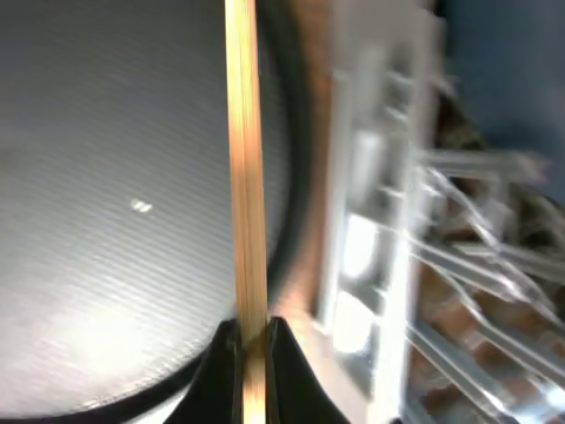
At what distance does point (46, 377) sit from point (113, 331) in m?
0.05

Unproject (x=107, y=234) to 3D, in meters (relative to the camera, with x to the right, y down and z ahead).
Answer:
(-0.106, 0.014, 0.224)

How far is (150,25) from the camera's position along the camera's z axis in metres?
0.21

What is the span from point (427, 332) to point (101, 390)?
8.11 inches

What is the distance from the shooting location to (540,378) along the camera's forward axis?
25.0 centimetres

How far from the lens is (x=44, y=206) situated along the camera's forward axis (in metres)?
0.21

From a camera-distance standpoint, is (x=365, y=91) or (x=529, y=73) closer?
(x=529, y=73)

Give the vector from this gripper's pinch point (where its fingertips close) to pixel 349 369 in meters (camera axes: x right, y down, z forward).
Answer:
(0.041, 0.047, 0.105)

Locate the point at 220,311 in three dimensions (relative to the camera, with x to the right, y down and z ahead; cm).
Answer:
(-4.0, 6.3, 24.1)

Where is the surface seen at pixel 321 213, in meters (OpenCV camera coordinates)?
(0.024, 0.001, 0.238)

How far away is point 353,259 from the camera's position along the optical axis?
0.21 meters

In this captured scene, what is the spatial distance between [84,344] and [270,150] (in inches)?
6.61

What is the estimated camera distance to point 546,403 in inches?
9.65

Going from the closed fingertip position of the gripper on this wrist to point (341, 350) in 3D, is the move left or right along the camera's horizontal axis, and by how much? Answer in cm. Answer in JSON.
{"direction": "right", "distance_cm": 3.9}

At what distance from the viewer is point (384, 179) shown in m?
0.20

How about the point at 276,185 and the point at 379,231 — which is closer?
the point at 379,231

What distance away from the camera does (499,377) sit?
26.7cm

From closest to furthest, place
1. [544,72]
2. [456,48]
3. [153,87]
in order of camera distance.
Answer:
[544,72] < [456,48] < [153,87]

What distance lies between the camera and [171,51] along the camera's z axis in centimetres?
21.6

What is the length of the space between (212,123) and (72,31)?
0.09 m

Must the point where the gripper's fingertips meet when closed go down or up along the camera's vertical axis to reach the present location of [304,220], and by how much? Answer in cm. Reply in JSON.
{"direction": "up", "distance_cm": 2.9}

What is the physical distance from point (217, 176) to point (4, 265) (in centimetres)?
13.9

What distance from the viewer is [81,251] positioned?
0.22 meters

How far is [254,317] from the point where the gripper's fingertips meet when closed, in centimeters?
1.2

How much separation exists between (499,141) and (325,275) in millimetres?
118

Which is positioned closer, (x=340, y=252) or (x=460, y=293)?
(x=340, y=252)

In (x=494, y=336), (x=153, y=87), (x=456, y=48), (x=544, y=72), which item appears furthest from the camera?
(x=494, y=336)
